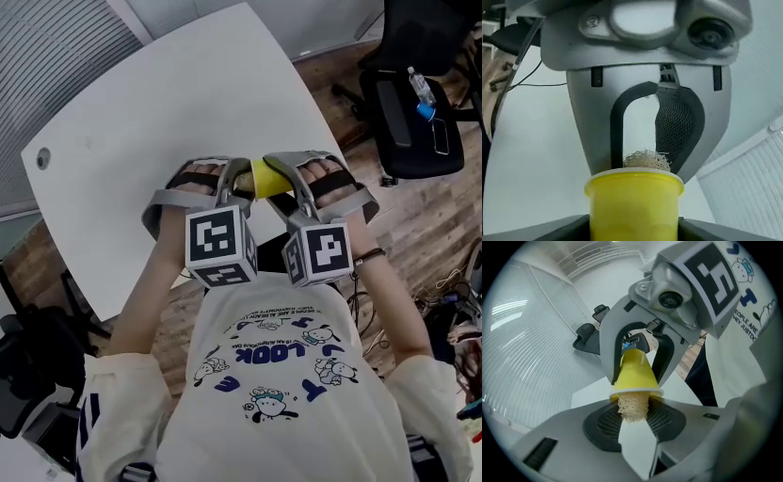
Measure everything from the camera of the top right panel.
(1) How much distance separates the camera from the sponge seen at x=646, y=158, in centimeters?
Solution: 8.8 cm
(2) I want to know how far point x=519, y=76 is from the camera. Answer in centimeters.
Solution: 30.1 cm
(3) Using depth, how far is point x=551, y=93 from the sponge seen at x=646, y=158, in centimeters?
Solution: 34.7 cm
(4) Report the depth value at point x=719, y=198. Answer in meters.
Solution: 0.434 m
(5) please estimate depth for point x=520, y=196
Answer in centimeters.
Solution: 16.0 cm
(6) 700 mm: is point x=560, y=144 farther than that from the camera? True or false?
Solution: false
